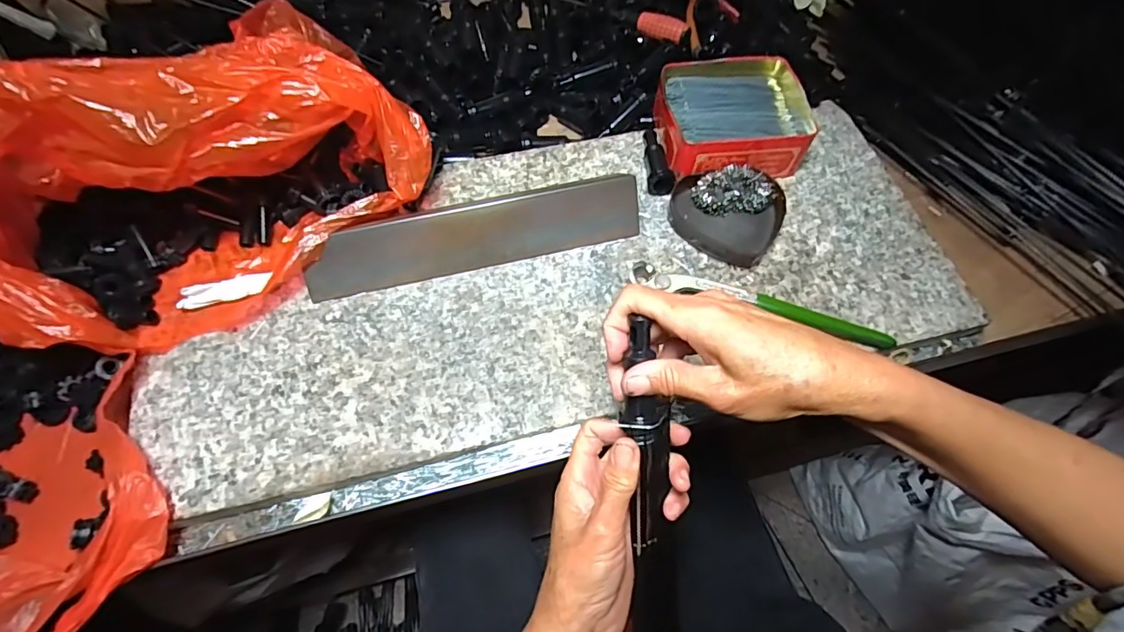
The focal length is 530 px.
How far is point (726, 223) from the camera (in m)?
0.44
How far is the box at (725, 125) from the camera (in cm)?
47.7
